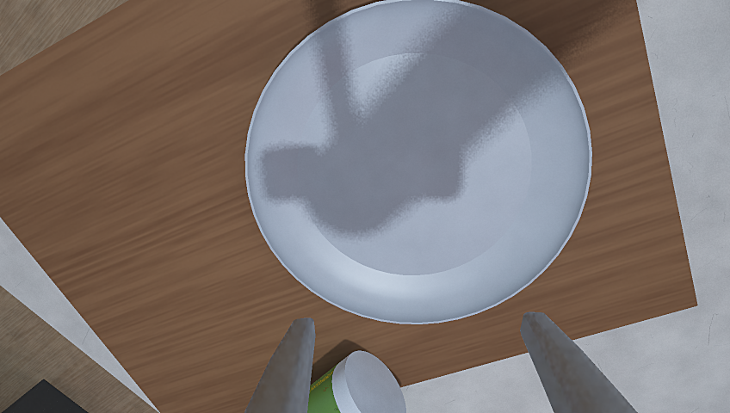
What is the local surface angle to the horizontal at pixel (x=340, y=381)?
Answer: 71°
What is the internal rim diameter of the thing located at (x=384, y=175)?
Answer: 8.8 inches
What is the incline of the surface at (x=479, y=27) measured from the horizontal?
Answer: 32°
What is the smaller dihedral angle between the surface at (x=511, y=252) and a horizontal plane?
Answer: 21°
